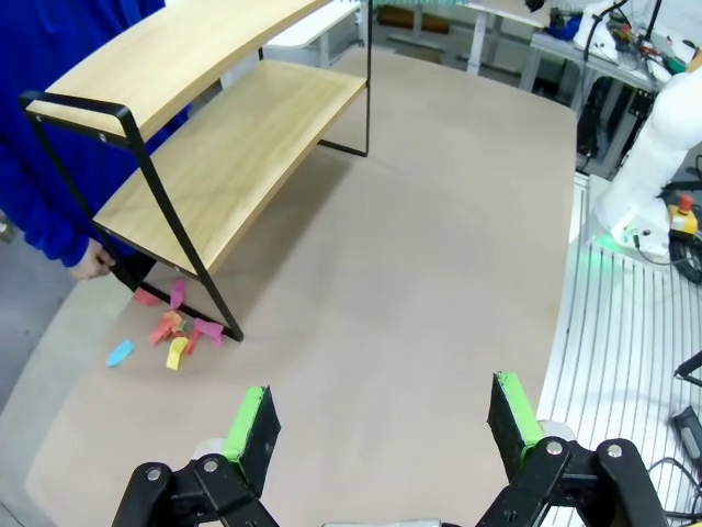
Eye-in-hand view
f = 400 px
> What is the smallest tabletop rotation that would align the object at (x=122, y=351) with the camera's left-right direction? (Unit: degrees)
approx. 51 degrees
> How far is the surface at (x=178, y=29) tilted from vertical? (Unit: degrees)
approx. 90 degrees
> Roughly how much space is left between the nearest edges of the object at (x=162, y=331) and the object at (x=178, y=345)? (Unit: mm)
approx. 16 millimeters
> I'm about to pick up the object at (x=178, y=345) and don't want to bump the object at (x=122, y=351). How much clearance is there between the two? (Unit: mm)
approx. 65 millimeters
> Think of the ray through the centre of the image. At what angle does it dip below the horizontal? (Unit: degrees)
approx. 56 degrees
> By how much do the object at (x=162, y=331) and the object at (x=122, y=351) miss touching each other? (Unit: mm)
approx. 29 millimeters
